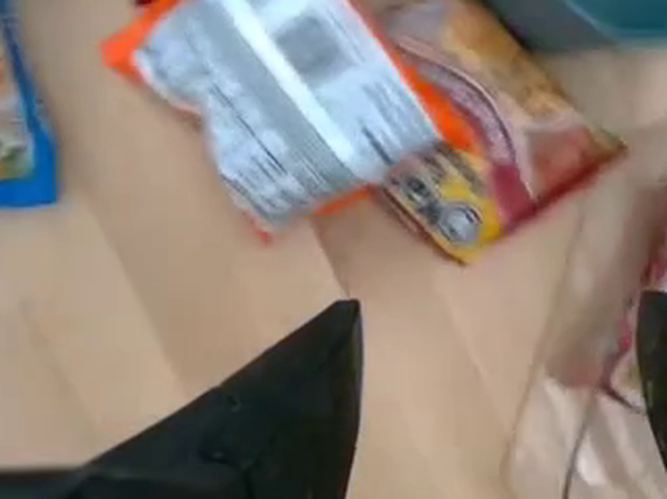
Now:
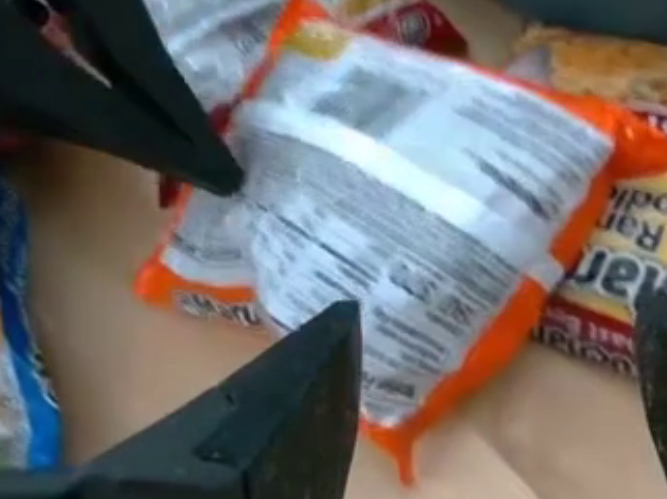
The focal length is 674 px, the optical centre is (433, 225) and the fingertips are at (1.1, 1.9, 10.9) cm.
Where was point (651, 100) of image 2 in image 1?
[485, 83]
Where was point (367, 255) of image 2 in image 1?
[284, 158]
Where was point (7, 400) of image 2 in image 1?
[16, 124]
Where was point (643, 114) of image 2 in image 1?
[474, 98]
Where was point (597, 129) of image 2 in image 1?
[437, 129]
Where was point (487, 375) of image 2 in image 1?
[329, 212]
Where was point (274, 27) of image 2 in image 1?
out of view
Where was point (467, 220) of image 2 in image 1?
[345, 157]
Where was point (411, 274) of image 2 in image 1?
[307, 177]
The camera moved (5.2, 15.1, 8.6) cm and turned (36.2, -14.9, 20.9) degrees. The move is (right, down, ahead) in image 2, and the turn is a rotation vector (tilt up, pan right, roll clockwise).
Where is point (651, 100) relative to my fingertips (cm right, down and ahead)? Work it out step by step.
Same point in image 1: (485, 83)
Lens distortion: small
Without the rotation = (485, 83) rotated by (-36.2, 14.9, -20.9) degrees = (704, 478)
Parallax in y = 478 − 100 = 378 px
Pixels from centre = 478 − 225 = 253 px
Depth = (focal length × move down − pixels from centre × move ahead) ÷ parallax = (674 × 15.1 − 253 × 8.6) ÷ 378 = (10177.4 − 2175.8) ÷ 378 = 8001.6 ÷ 378 = 21.2 cm
Right of the camera = (x − centre x) × depth ÷ focal length = (651 − 433) × 21.2 ÷ 674 = 6.9 cm
Down from the camera = (y − centre y) × depth ÷ focal length = (100 − 225) × 21.2 ÷ 674 = -3.9 cm
Offset = (right, down, depth) − fingertips = (6.9, -3.9, 21.2) − (1.1, 1.9, 10.9) = (5.8, -5.8, 10.3) cm
If I closed now, would that point be between the fingertips? no
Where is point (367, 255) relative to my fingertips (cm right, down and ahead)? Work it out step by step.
Same point in image 1: (284, 158)
Lens distortion: small
Without the rotation = (284, 158) rotated by (-36.2, 14.9, -20.9) degrees = (526, 646)
Parallax in y = 646 − 255 = 391 px
Pixels from centre = 646 − 225 = 421 px
Depth = (focal length × move down − pixels from centre × move ahead) ÷ parallax = (674 × 15.1 − 421 × 8.6) ÷ 391 = (10177.4 − 3620.6) ÷ 391 = 6556.8 ÷ 391 = 16.8 cm
Right of the camera = (x − centre x) × depth ÷ focal length = (367 − 433) × 16.8 ÷ 674 = -1.6 cm
Down from the camera = (y − centre y) × depth ÷ focal length = (255 − 225) × 16.8 ÷ 674 = 0.7 cm
Offset = (right, down, depth) − fingertips = (-1.6, 0.7, 16.8) − (1.1, 1.9, 10.9) = (-2.7, -1.2, 5.9) cm
If I closed now, would that point be between the fingertips? no
